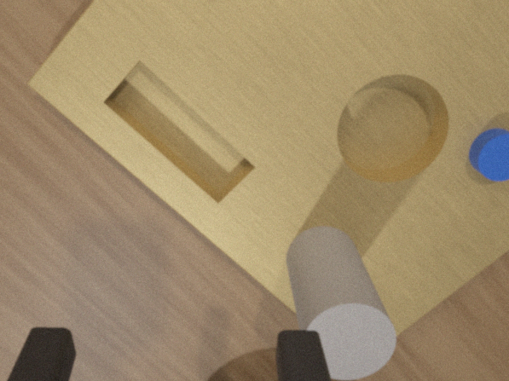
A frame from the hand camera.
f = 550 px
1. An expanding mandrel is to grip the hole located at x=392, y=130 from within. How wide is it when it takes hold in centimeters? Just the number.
4.0
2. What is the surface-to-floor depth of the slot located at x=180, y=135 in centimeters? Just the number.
1.2
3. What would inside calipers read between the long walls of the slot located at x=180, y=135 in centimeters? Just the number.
2.0
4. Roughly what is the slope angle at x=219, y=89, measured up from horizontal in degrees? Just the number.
0
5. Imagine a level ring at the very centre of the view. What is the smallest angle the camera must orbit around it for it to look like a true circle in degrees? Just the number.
21
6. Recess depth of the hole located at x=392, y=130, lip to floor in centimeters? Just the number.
1.5
